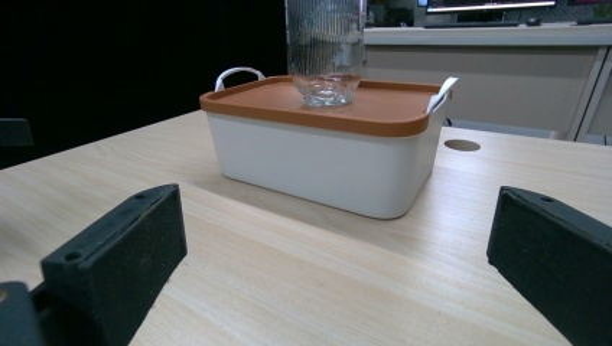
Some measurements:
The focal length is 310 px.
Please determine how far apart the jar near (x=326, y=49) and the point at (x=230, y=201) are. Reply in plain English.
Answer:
Measured in 3D, the distance from the jar near (x=326, y=49) to the point at (x=230, y=201) is 18.8 centimeters.
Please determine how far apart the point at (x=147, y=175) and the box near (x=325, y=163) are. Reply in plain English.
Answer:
Measured in 3D, the distance from the point at (x=147, y=175) to the box near (x=325, y=163) is 25.7 centimeters.
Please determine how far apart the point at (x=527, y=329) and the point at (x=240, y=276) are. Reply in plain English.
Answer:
Measured in 3D, the distance from the point at (x=527, y=329) to the point at (x=240, y=276) is 19.2 centimeters.
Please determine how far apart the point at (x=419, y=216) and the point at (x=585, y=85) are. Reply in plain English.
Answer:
Measured in 3D, the distance from the point at (x=419, y=216) to the point at (x=585, y=85) is 143.8 centimeters.
